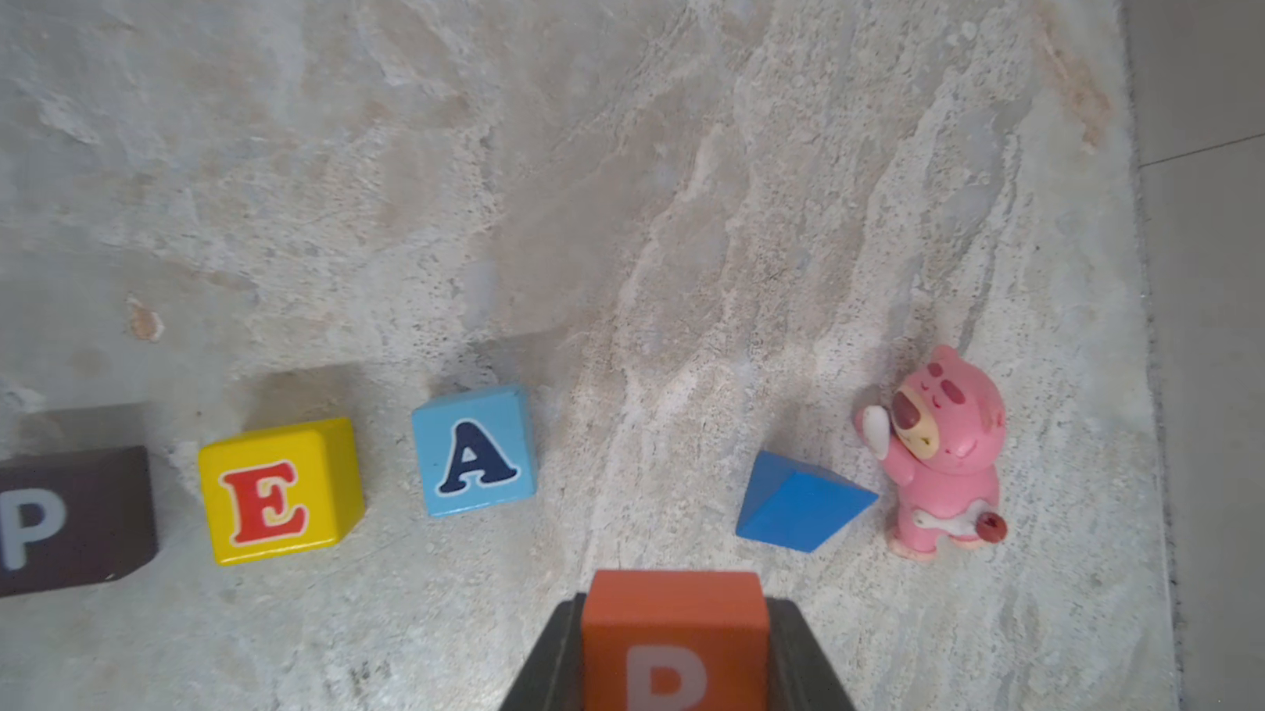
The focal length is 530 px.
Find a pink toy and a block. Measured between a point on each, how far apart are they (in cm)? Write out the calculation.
Pink toy: at (940, 435), depth ≈ 16.5 cm
Block: at (675, 627), depth ≈ 7.6 cm
Difference in the image plane ≈ 8.4 cm
Depth difference = 16.5 - 7.6 = 8.9 cm
Straight-line distance = √(difference in the image plane² + depth difference²) = √(8.4² + 8.9²) = 12.2 cm
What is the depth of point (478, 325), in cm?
16.4
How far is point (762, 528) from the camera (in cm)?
17.8
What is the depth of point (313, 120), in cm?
15.3
